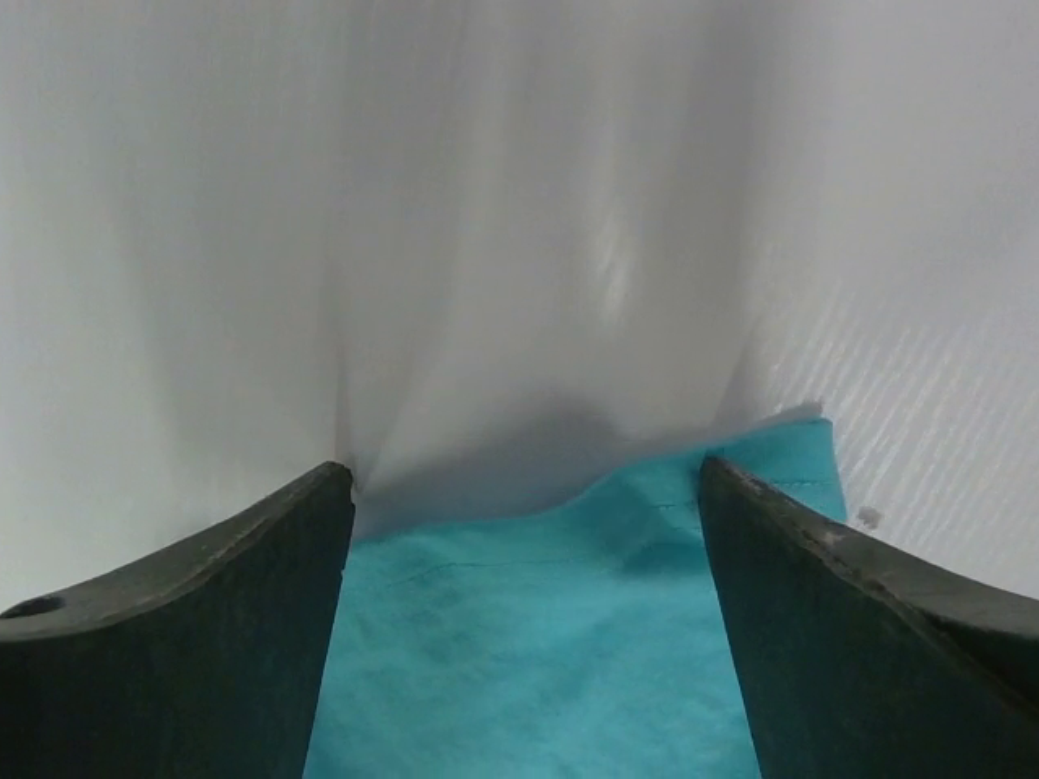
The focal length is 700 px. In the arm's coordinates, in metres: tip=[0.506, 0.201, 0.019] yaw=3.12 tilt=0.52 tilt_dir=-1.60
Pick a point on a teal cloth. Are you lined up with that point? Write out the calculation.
Teal cloth: pixel (528, 661)
Where the gripper would land: (524, 465)
Error right in the picture: about 0.001 m
Error up in the picture: about -0.056 m
Picture right, in the arm's axes = (cos(yaw), sin(yaw)) = (cos(3.12), sin(3.12)) = (-1.000, 0.022)
Picture up, in the arm's axes = (-sin(yaw), cos(yaw)) = (-0.022, -1.000)
Move = error right * picture right + error up * picture up = 0.001 * (-1.000, 0.022) + (-0.056) * (-0.022, -1.000) = (0.000, 0.056) m
Goal = tip + move = (0.506, 0.201) + (0.000, 0.056) = (0.506, 0.257) m
Distance to move = sqrt(0.000^2 + 0.056^2) = 0.056 m
Lined up (within 0.02 m)? 0.056 >= 0.02, so no
